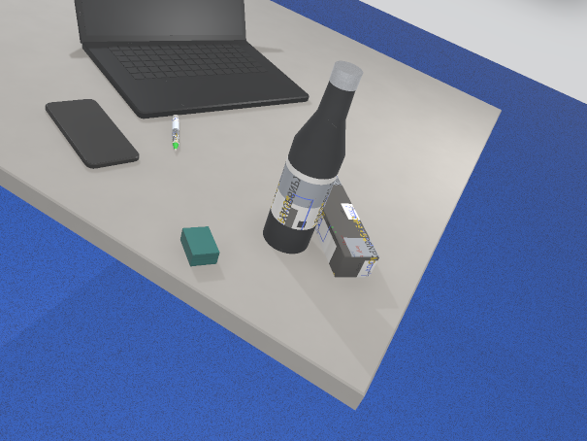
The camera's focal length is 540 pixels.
Estimate how far from the lens the box at (344, 237) is. I need it in mm. No need to be exact.
Answer:
648 mm or so.
At what distance from the camera does point (309, 160) appear? I need it in mm. No need to be exact.
Answer:
570 mm, roughly.
How far do you reckon the bottle at (312, 165) is from the phone at (91, 133)? I need it in mm. No need to be exact.
Answer:
That's roughly 324 mm.
What distance separates the phone at (91, 133) from the camera? I need it in mm. No need to be exact.
Answer:
Around 709 mm.
I need to know: is point (227, 31) over 600 mm from the camera? Write 1 for yes and 0 for no.
Answer:
1
How far is the box at (344, 237) away from the pen at (175, 132)? I need it in mm. No need to be exact.
Answer:
Approximately 298 mm.
Please compute the straight-line distance between point (309, 160) and point (227, 31). I need it in mm. No need to be exact.
Answer:
It's about 595 mm.
Depth estimate for the bottle at (312, 165), please. I need it in mm. No need to be exact.
Answer:
Around 573 mm.
